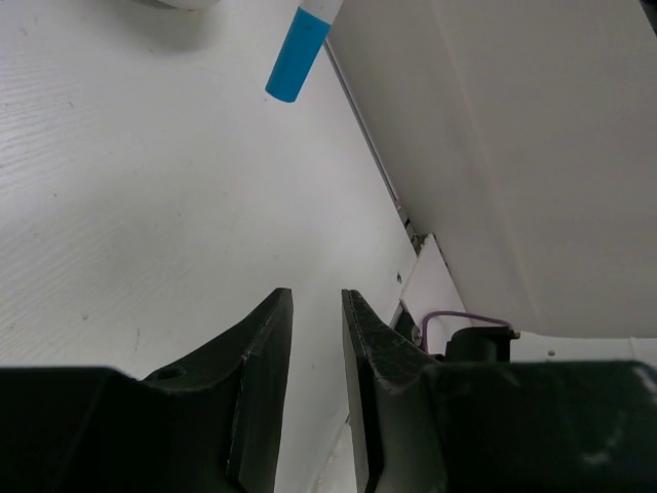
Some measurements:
point (x=322, y=259) observed depth	0.429 metres
point (x=571, y=297) distance from lens	0.666 metres
point (x=461, y=37) camera depth	0.530 metres
estimated depth of point (x=32, y=75)	0.229 metres
farther from camera (point (x=174, y=68) vs point (x=529, y=136))	point (x=529, y=136)
point (x=508, y=235) depth estimate	0.655 metres
est. distance point (x=461, y=37) to point (x=529, y=136)	0.164 metres
